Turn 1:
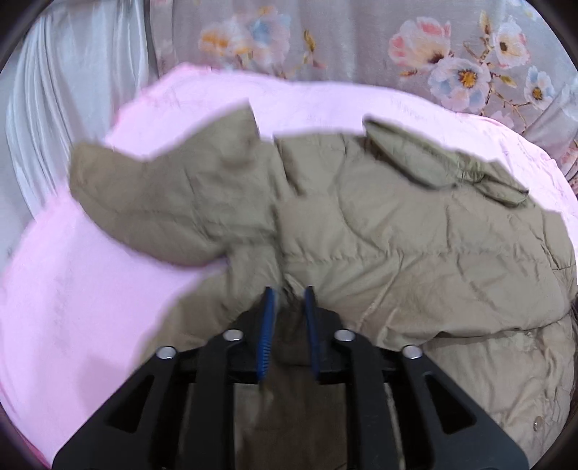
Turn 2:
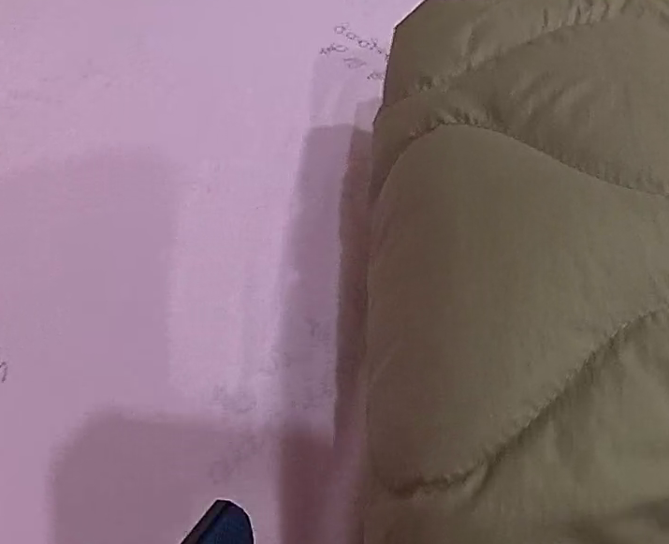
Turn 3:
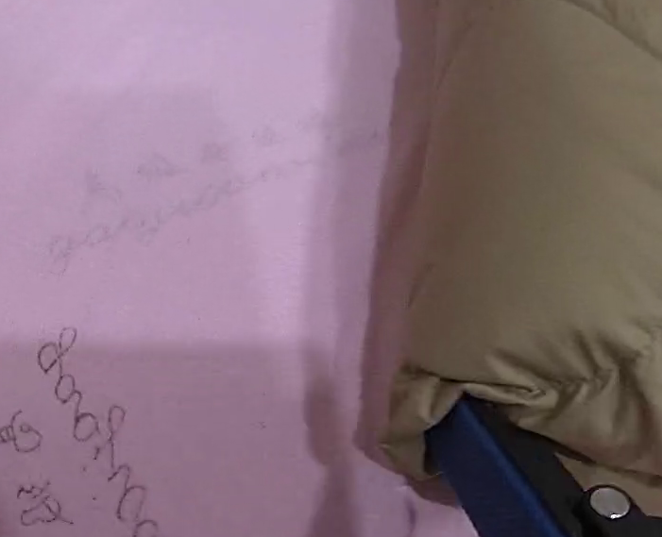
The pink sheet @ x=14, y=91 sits 18cm from the camera.
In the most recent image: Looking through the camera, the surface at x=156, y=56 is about 20cm away.
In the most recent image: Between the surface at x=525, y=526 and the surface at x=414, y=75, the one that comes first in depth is the surface at x=525, y=526.
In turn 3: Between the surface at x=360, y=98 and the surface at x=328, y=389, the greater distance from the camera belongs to the surface at x=360, y=98.
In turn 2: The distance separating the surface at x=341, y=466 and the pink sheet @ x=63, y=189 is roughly 16cm.
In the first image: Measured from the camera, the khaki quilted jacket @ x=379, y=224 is 17cm away.
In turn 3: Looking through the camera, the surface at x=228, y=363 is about 14cm away.
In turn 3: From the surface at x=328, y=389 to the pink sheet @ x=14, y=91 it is 15cm.
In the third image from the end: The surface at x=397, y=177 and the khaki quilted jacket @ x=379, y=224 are 8cm apart.
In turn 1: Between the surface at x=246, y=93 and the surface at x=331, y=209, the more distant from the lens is the surface at x=246, y=93.
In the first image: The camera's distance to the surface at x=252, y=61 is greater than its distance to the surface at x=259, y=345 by 42cm.
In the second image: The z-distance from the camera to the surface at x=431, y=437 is 11cm.
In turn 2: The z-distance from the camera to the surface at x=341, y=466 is 16cm.
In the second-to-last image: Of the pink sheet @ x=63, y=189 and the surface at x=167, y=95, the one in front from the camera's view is the pink sheet @ x=63, y=189.
